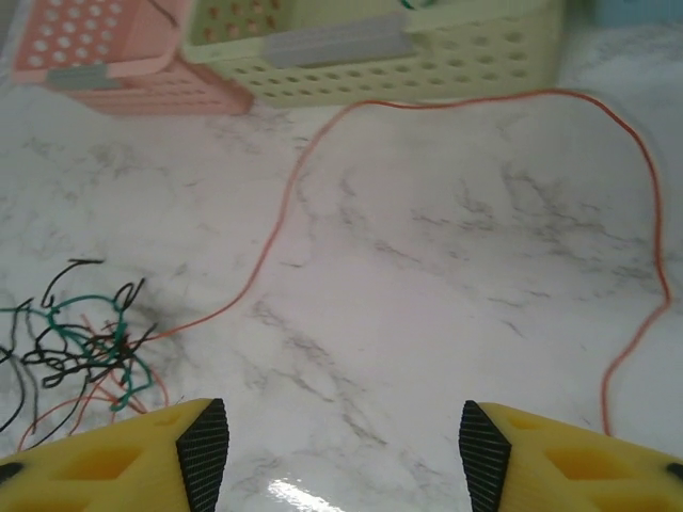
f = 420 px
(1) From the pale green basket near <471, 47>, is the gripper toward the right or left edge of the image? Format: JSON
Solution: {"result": "left"}
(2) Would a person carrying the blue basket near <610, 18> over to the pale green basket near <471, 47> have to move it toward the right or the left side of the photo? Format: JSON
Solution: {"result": "left"}
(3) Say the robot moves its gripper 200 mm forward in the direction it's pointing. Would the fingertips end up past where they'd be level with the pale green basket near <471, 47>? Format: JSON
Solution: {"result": true}
